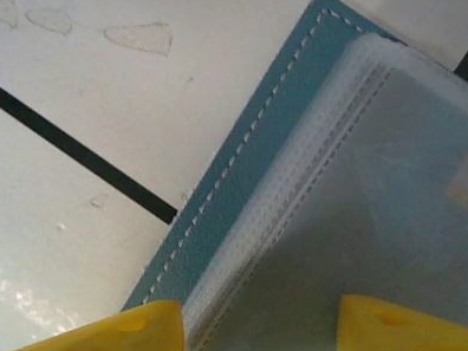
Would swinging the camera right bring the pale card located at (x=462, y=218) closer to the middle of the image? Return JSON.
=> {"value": "yes"}
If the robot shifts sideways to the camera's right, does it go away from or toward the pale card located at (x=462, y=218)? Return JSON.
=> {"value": "toward"}
